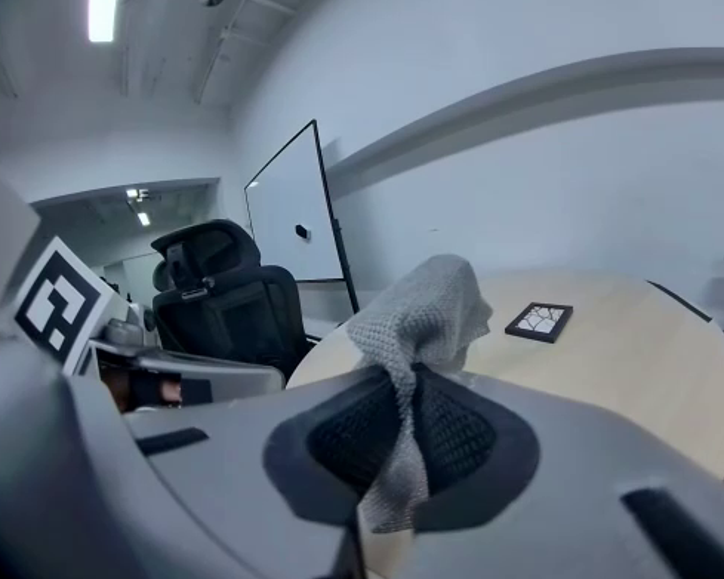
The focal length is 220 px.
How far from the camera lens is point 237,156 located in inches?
94.13

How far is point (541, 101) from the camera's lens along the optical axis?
484 mm

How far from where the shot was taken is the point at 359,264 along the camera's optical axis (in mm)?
1536

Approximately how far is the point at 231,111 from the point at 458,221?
339.1 cm

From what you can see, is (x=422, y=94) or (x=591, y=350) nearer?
(x=591, y=350)

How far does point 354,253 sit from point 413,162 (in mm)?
742

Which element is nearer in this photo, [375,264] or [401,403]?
[401,403]

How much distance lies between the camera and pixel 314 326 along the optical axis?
2223 mm

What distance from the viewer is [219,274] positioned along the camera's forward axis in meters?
0.58

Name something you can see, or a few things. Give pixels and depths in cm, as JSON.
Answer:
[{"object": "cloth", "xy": [419, 313], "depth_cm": 9.7}]

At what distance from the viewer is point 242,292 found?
0.60 meters

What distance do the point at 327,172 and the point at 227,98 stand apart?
8.354 ft

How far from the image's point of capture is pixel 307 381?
50.3 centimetres

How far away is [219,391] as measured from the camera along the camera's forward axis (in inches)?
5.68

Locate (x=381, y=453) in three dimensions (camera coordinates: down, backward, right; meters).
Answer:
(0.073, -0.089, 0.006)

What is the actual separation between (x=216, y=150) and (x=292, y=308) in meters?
3.07

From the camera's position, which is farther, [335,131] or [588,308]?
[335,131]

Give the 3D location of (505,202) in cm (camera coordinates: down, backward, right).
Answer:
(-35.7, -75.4, 59.5)
